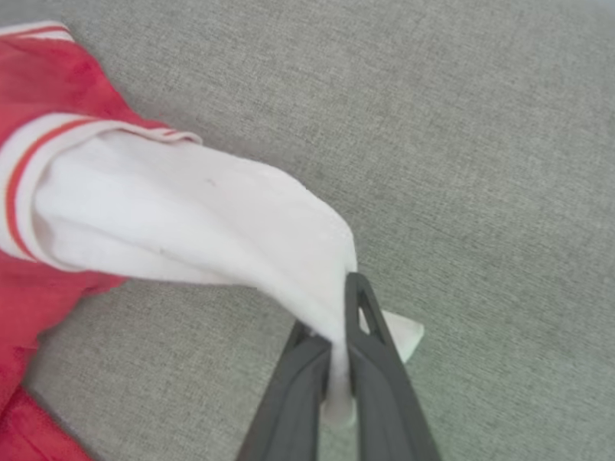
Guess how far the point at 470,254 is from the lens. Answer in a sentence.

In this image, the depth of the point at 470,254 is roughly 153 mm.

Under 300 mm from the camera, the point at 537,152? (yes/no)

yes

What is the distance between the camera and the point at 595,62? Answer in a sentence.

Along the camera's viewing axis, the point at 595,62 is 170 mm out.

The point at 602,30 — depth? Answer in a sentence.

Along the camera's viewing axis, the point at 602,30 is 173 mm out.

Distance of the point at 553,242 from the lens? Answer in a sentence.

The point at 553,242 has a depth from the camera of 154 mm.

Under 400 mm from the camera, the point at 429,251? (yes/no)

yes

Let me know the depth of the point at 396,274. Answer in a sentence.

The point at 396,274 is at a depth of 152 mm.

